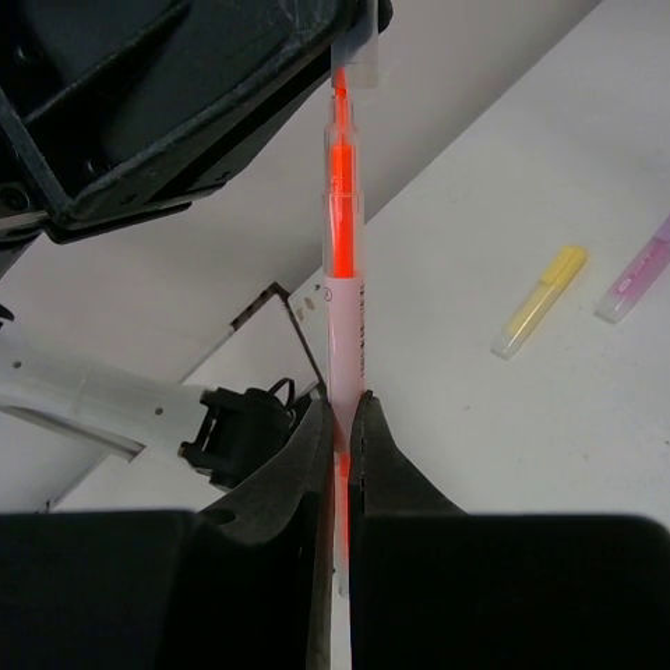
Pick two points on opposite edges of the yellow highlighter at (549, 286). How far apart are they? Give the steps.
Physical size ≈ 12.1 cm
Edges: (497, 354), (581, 246)
Apparent size = √((581 - 497)² + (354 - 246)²) = 137 px
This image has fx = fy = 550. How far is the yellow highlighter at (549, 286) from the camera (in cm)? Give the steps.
Distance from the camera = focal length × physical size / apparent size = 550 × 12.1 / 137 = 48.6 cm
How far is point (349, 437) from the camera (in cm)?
11.2
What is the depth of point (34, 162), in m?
0.130
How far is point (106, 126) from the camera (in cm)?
13.3
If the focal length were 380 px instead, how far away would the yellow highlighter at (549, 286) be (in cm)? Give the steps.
Distance from the camera = focal length × physical size / apparent size = 380 × 12.1 / 137 = 33.6 cm
